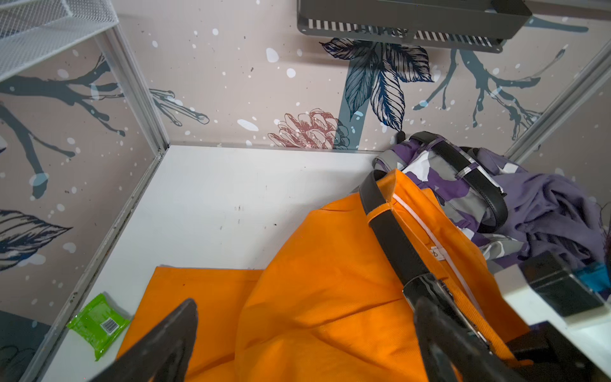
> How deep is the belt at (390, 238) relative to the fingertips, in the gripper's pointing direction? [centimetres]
I'd say 16.0 centimetres.
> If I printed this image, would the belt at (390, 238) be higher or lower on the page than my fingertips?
The belt at (390, 238) is higher in the image.
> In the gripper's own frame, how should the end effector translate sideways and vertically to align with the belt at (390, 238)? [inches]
The gripper should go 4.5 inches right and 3.7 inches down.
